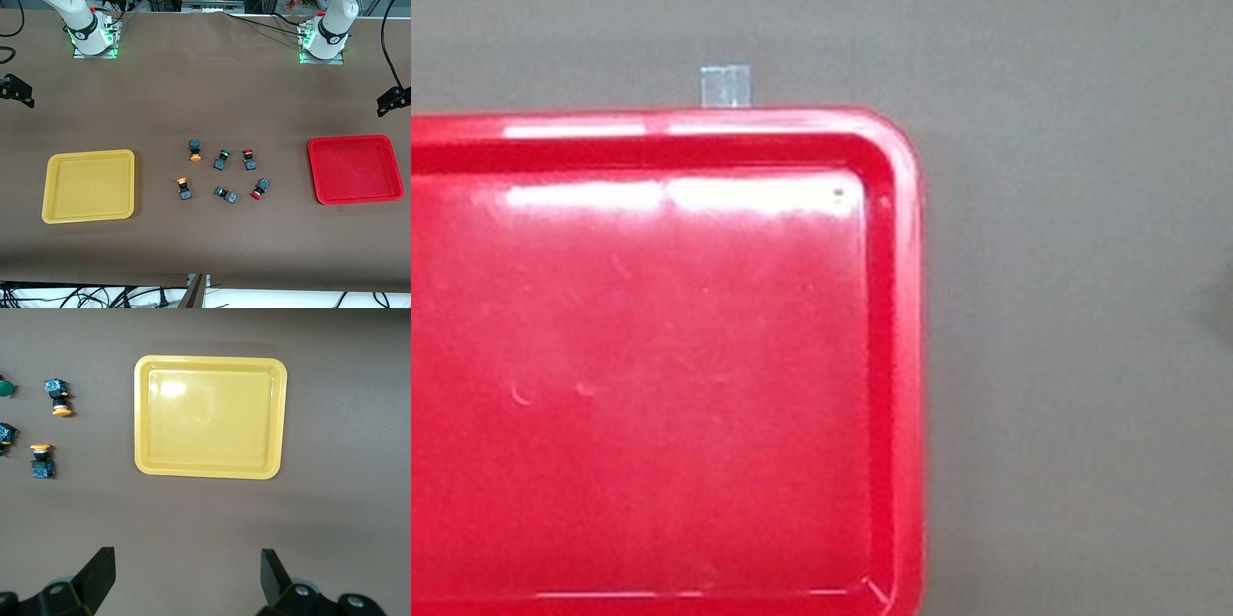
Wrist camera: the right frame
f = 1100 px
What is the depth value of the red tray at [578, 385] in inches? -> 21.5 inches
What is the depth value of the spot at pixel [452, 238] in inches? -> 21.3 inches
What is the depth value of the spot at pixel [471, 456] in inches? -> 21.3 inches
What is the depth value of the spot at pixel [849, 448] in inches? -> 21.8 inches
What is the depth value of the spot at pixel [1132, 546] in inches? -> 22.1 inches
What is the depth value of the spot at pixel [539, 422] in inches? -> 21.4 inches
